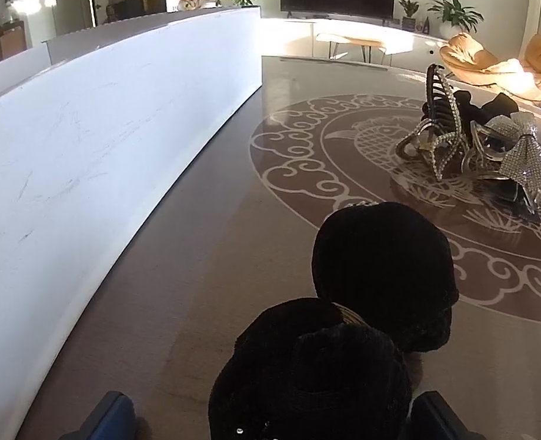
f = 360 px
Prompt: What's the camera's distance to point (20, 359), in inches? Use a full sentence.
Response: Looking through the camera, point (20, 359) is about 4.0 inches away.

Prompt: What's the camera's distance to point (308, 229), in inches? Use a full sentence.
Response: Looking through the camera, point (308, 229) is about 7.4 inches away.

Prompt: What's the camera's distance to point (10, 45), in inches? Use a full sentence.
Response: Looking through the camera, point (10, 45) is about 118.5 inches away.

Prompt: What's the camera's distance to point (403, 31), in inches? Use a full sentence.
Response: Looking through the camera, point (403, 31) is about 93.6 inches away.

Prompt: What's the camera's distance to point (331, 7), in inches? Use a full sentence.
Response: Looking through the camera, point (331, 7) is about 100.3 inches away.

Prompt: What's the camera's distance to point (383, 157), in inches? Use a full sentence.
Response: Looking through the camera, point (383, 157) is about 10.3 inches away.

